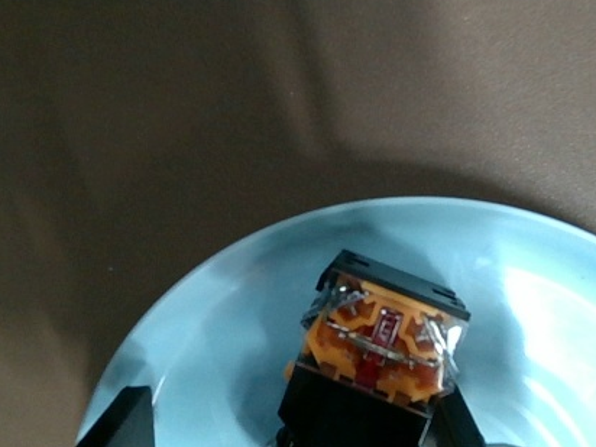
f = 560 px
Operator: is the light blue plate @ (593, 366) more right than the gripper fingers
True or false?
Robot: true
